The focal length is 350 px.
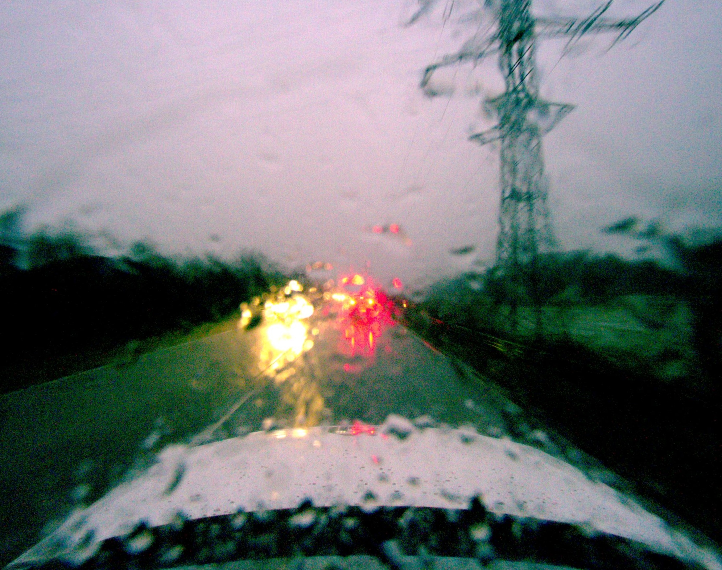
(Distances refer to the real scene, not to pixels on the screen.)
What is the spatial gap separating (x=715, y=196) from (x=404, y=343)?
18.1 m

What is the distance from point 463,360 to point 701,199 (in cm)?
484

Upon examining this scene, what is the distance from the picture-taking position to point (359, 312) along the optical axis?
21620mm

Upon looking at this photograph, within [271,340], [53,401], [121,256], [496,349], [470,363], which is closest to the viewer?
[53,401]

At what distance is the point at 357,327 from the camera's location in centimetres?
2166

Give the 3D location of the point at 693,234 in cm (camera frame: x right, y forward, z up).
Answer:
(443, 484, 66)

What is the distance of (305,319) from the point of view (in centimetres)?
2277

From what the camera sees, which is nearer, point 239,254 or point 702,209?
point 702,209

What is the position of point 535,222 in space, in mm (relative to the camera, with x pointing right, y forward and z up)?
(12447, 25686, 4420)

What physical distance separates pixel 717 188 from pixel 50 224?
20.8m

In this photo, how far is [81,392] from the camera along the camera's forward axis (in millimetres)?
5574

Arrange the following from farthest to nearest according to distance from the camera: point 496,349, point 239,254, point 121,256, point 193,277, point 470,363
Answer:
point 239,254
point 193,277
point 121,256
point 496,349
point 470,363

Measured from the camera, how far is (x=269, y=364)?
7.89m

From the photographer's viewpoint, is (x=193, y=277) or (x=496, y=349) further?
(x=193, y=277)

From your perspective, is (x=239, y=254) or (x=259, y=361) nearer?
(x=259, y=361)

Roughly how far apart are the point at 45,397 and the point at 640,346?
9.04 m

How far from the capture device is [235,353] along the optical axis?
925cm

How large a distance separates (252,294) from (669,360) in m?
34.9

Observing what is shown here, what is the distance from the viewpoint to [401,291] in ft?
89.1

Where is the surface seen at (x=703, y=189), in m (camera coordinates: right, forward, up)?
(4.77, 5.09, 1.32)

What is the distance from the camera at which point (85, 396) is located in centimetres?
536

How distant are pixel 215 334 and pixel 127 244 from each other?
9.98 m

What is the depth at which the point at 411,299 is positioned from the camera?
22235mm
